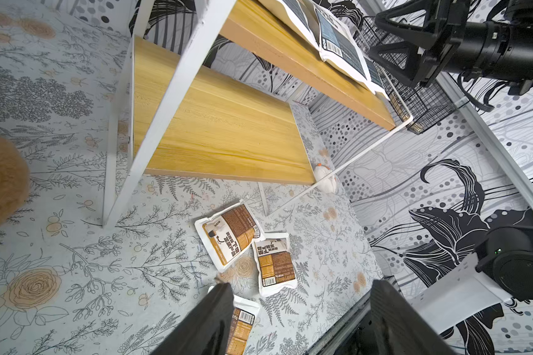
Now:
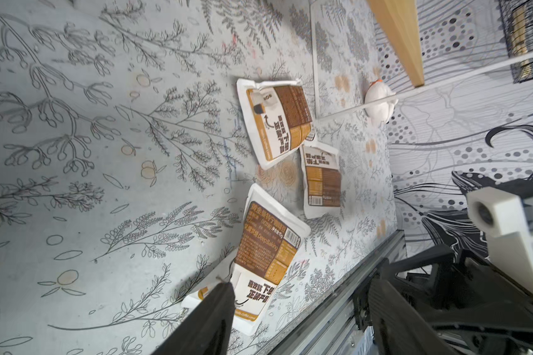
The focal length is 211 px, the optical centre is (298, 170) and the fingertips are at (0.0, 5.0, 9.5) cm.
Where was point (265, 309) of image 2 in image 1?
out of view
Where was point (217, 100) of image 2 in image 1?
[183, 239]
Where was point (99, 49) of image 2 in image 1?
[114, 242]
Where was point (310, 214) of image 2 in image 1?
[267, 293]
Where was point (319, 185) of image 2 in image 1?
[271, 268]
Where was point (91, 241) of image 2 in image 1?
[112, 353]
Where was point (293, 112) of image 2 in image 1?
[238, 225]
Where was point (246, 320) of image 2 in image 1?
out of view
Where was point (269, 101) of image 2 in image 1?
[219, 226]
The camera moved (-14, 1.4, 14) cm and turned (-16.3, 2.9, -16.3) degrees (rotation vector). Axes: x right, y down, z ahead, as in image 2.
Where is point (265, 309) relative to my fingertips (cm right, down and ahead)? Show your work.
In image 1: out of view, so can't triangulate
Depth ≈ 22.6 cm
Right of the camera ≈ -3.5 cm
Down from the camera ≈ 14.0 cm
Offset = (right, down, depth) - fingertips = (-3.5, 14.0, 22.6) - (0.0, 5.0, 9.5) = (-3.5, 9.0, 13.1) cm
Would the fingertips close on that exact spot? no
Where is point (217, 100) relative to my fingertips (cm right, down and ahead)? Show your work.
In image 1: (183, 239)
Lens distortion: small
Corrected for the turn = (183, 239) rotated by (16.3, -2.9, 16.3) degrees = (166, 143)
Shift in x = 166 - 217 = -51 px
Pixels from centre = 166 - 298 = -132 px
Depth = (focal length * move right - pixels from centre * move ahead) / shift = (211 * (-14) - (-132) * 14) / (-51) = (-2954 - (-1848)) / (-51) = -1106 / (-51) = 21.7 cm
Right of the camera ≈ -8.4 cm
Down from the camera ≈ -6.8 cm
Offset = (right, down, depth) - fingertips = (-8.4, -6.8, 21.7) - (0.0, 5.0, 9.5) = (-8.4, -11.8, 12.2) cm
Would the fingertips close on that exact spot? no
